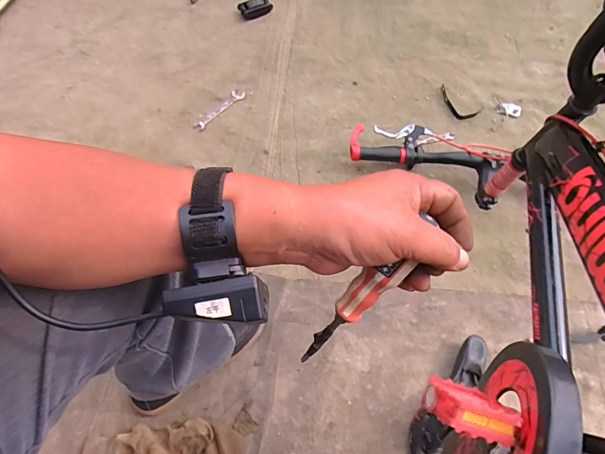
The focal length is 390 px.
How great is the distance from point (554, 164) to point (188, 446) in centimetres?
69.9

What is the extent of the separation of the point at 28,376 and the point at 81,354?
0.130 feet

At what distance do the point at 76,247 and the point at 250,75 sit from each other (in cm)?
81.6

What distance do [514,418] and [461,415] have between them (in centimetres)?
4.3

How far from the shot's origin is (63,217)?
23.4 centimetres

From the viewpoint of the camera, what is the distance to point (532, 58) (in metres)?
0.951

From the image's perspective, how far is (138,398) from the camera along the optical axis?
60.9 cm

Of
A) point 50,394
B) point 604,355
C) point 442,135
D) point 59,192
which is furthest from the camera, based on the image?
point 442,135

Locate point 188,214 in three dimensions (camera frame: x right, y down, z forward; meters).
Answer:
(-0.075, -0.008, 0.250)

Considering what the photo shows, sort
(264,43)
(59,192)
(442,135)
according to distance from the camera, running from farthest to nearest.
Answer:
(264,43)
(442,135)
(59,192)

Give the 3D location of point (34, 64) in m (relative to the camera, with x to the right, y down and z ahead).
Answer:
(-0.701, -0.425, 0.975)

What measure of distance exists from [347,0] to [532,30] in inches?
18.42

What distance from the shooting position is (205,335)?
553 mm

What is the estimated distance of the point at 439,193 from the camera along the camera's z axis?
0.285 m

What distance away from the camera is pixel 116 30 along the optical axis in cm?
98.5

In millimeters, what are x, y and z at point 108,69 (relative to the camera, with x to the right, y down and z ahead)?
(-501, -406, 972)

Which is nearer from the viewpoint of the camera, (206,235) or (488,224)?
(206,235)

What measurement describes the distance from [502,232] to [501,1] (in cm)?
63.1

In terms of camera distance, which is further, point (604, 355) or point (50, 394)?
point (604, 355)

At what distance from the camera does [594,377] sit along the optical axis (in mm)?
707

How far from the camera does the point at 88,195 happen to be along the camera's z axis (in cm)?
24.0

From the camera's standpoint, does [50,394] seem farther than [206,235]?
Yes

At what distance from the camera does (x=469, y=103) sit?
904mm
